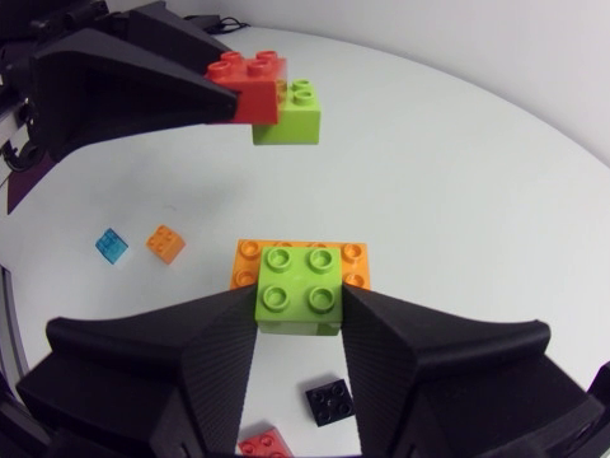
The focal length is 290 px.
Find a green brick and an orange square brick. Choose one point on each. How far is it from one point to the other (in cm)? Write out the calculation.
Green brick: at (298, 307), depth ≈ 10.1 cm
Orange square brick: at (165, 242), depth ≈ 28.3 cm
Gap in the image plane ≈ 14.4 cm
Depth gap = 28.3 − 10.1 = 18.2 cm
Distance = √(gap in the image plane² + depth gap²) = √(14.4² + 18.2²) = 23.2 cm
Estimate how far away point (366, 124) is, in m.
0.401
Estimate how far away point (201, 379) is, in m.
0.047
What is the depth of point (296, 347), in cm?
22.9
